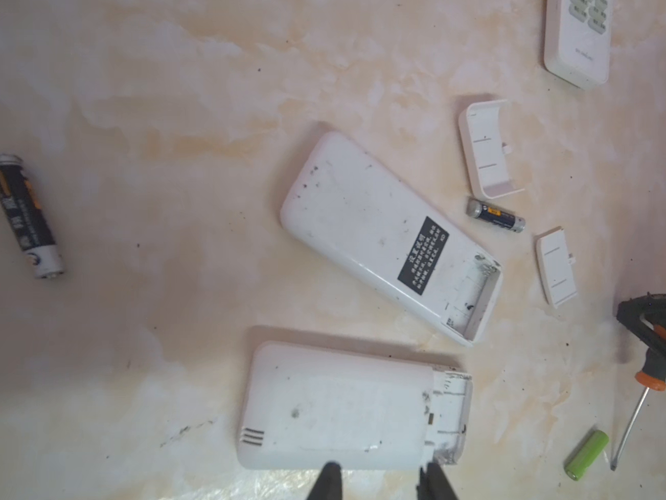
Hit the white remote control sideways toward the farthest side edge of the frame. Which way is that, right or left?
Options: right | left
left
Gust hitting the white remote control on its outward-facing side: would it move left or right in the photo?
Options: right | left
left
